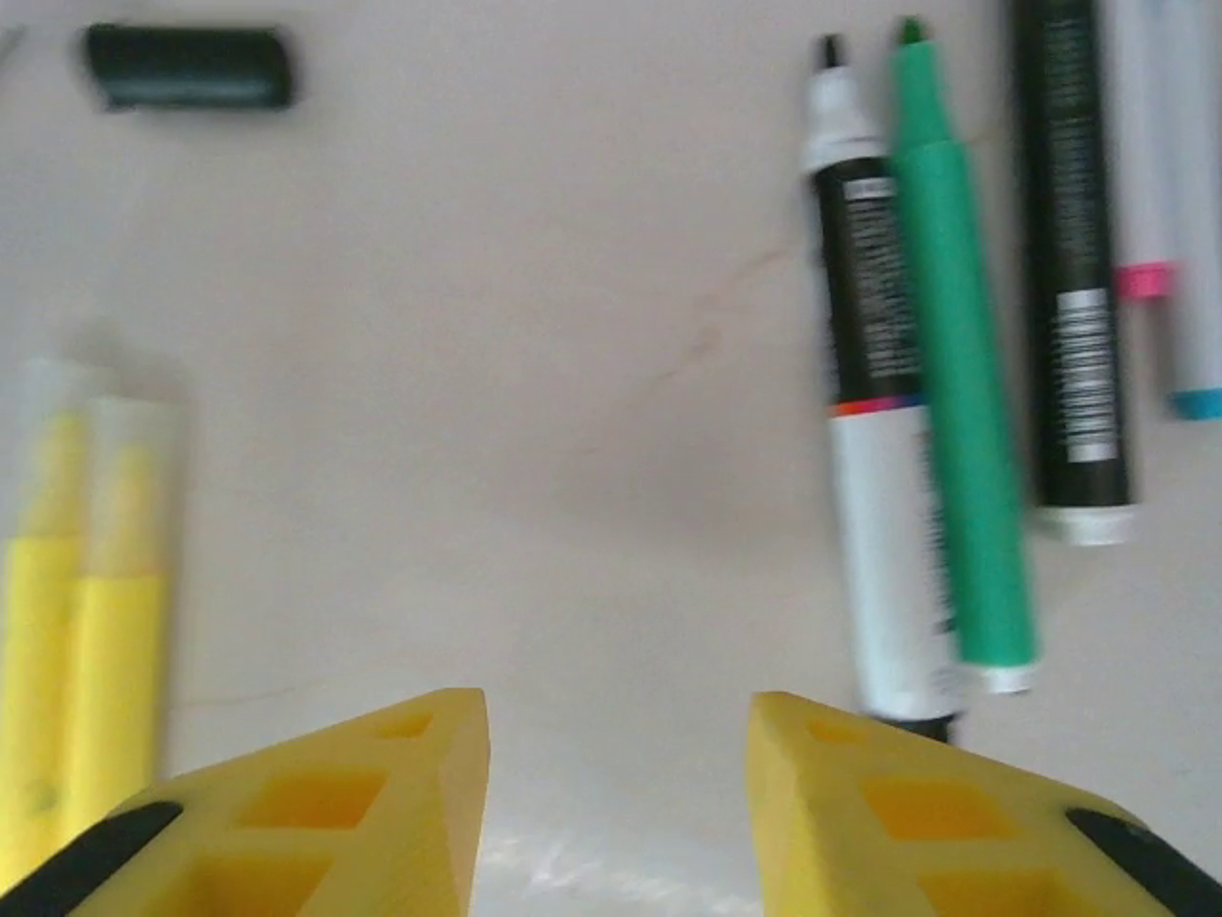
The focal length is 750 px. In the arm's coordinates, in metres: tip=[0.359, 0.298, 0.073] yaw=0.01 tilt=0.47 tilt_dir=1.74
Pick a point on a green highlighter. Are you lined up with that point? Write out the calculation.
Green highlighter: at (974, 449)
Going straight down, the gripper lands at: (638, 627)
Gap right in the picture ≈ 0.058 m
Gap up in the picture ≈ 0.035 m
Picture right, in the arm's axes = (cos(yaw), sin(yaw)) = (cos(0.01), sin(0.01)) = (1.000, 0.010)
Picture up, in the arm's axes = (-sin(yaw), cos(yaw)) = (-0.010, 1.000)
Move = gap right · picture right + gap up · picture up = 0.058 · (1.000, 0.010) + 0.035 · (-0.010, 1.000) = (0.058, 0.036) m
Target = tip + move = (0.359, 0.298) + (0.058, 0.036) = (0.417, 0.334) m
Distance to move = √(0.058² + 0.036²) = 0.068 m
Lined up (within 0.02 m)? 0.068 ≥ 0.02, so no
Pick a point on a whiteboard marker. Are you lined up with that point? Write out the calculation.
Whiteboard marker: at (881, 415)
Going straight down, the gripper lands at: (638, 627)
Gap right in the picture ≈ 0.042 m
Gap up in the picture ≈ 0.042 m
Picture right, in the arm's axes = (cos(yaw), sin(yaw)) = (cos(0.01), sin(0.01)) = (1.000, 0.010)
Picture up, in the arm's axes = (-sin(yaw), cos(yaw)) = (-0.010, 1.000)
Move = gap right · picture right + gap up · picture up = 0.042 · (1.000, 0.010) + 0.042 · (-0.010, 1.000) = (0.042, 0.042) m
Target = tip + move = (0.359, 0.298) + (0.042, 0.042) = (0.401, 0.340) m
Distance to move = √(0.042² + 0.042²) = 0.059 m
Lined up (within 0.02 m)? 0.059 ≥ 0.02, so no
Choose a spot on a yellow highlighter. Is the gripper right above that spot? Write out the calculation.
Yellow highlighter: at (111, 736)
Going straight down, the gripper lands at: (638, 627)
Gap right in the picture ≈ -0.103 m
Gap up in the picture ≈ -0.022 m
Picture right, in the arm's axes = (cos(yaw), sin(yaw)) = (cos(0.01), sin(0.01)) = (1.000, 0.010)
Picture up, in the arm's axes = (-sin(yaw), cos(yaw)) = (-0.010, 1.000)
Move = gap right · picture right + gap up · picture up = -0.103 · (1.000, 0.010) + (-0.022) · (-0.010, 1.000) = (-0.103, -0.023) m
Target = tip + move = (0.359, 0.298) + (-0.103, -0.023) = (0.256, 0.275) m
Distance to move = √((-0.103)² + (-0.023)²) = 0.106 m
Lined up (within 0.02 m)? 0.106 ≥ 0.02, so no
